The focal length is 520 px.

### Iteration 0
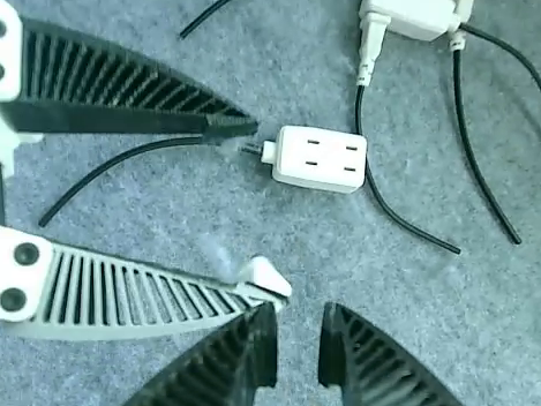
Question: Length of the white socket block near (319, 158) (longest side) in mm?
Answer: 57 mm.

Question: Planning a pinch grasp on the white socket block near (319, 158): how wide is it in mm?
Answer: 34 mm.


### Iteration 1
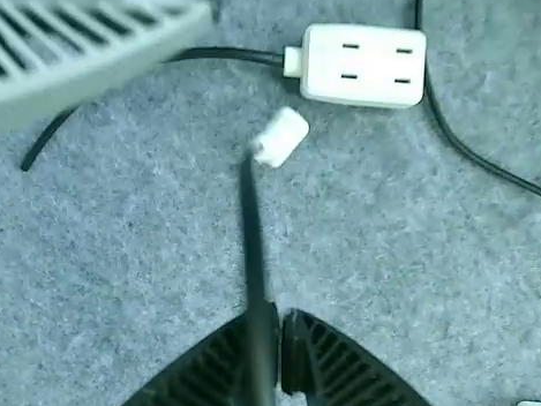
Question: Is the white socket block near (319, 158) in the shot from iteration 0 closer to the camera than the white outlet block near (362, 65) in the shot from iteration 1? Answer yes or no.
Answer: No.

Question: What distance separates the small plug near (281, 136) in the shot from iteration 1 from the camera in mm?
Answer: 217 mm.

